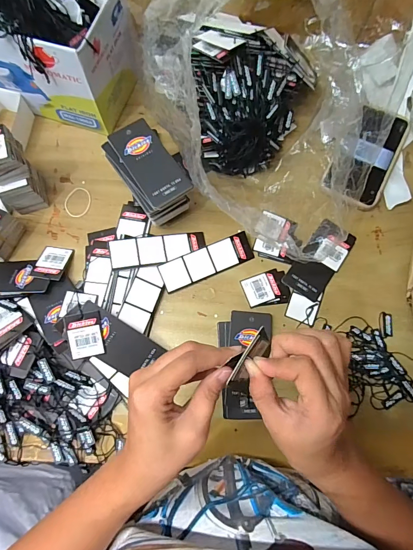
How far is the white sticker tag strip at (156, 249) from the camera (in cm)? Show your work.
Endpoints: (109, 255), (204, 243)
Real size: about 12.0 cm
Apparent size = sqrt((204 - 109)^2 + (255 - 243)^2) = 96 px
Focal length: about 330 px
Depth = focal length * real size / apparent size = 330 * 12.0 / 96 = 41.2 cm
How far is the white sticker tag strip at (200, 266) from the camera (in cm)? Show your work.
Endpoints: (162, 280), (250, 244)
Real size: about 12.0 cm
Apparent size = sqrt((250 - 162)^2 + (280 - 244)^2) = 95 px
Depth = focal length * real size / apparent size = 330 * 12.0 / 95 = 41.7 cm
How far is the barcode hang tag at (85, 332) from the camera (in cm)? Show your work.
Endpoints: (80, 314), (88, 358)
Real size: about 5.0 cm
Apparent size = sqrt((88 - 80)^2 + (358 - 314)^2) = 45 px
Depth = focal length * real size / apparent size = 330 * 5.0 / 45 = 36.7 cm
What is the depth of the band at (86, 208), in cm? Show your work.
Endpoints: (77, 187), (77, 218)
Real size: about 4.2 cm
Apparent size = 218 - 187 = 31 px
Depth = focal length * real size / apparent size = 330 * 4.2 / 31 = 44.7 cm
